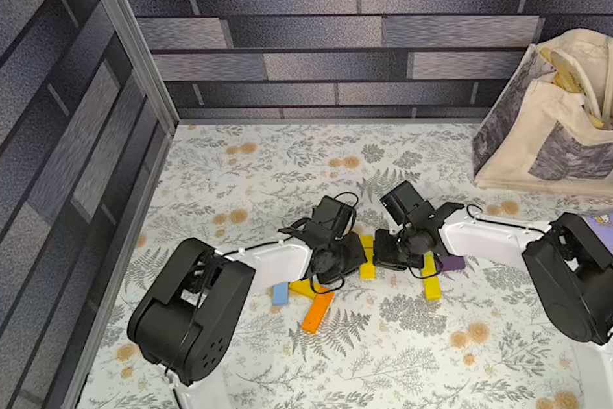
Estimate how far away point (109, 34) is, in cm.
100.4
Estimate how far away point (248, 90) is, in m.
1.200
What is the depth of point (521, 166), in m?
1.029
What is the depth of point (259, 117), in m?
1.272
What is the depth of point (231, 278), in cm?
50.3
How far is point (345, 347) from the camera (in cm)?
87.1
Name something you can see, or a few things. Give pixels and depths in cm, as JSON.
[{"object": "cream canvas tote bag", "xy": [571, 117], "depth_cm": 88.6}]
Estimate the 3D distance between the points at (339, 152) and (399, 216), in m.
0.399
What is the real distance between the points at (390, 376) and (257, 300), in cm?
29.5
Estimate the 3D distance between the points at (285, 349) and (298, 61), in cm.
64.7
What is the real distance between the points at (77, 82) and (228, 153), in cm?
37.1
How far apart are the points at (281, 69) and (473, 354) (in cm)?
76.8
